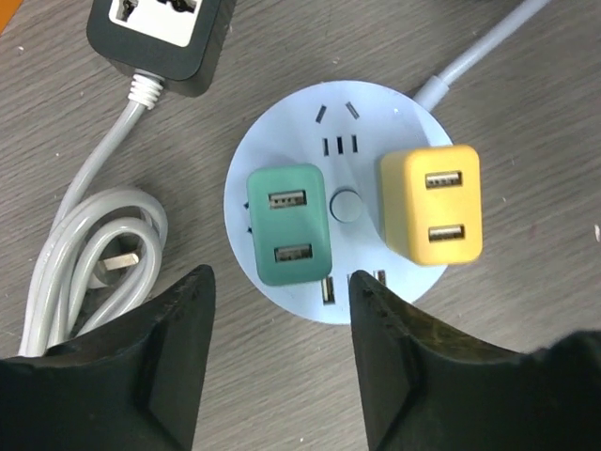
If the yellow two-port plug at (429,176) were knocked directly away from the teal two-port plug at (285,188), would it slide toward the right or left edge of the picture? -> right
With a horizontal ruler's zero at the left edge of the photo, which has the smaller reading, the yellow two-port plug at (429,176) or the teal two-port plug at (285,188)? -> the teal two-port plug
